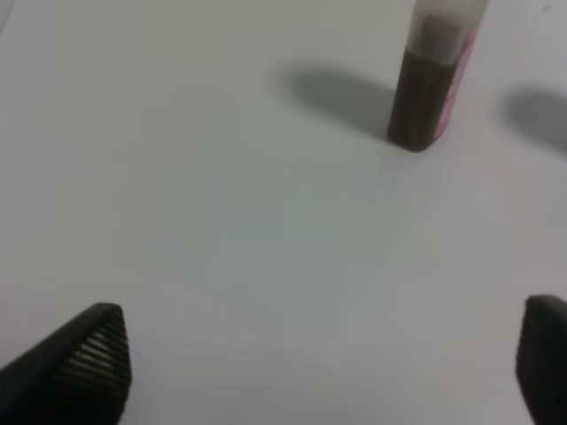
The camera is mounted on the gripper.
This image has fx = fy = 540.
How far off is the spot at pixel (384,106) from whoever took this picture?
14.9 inches
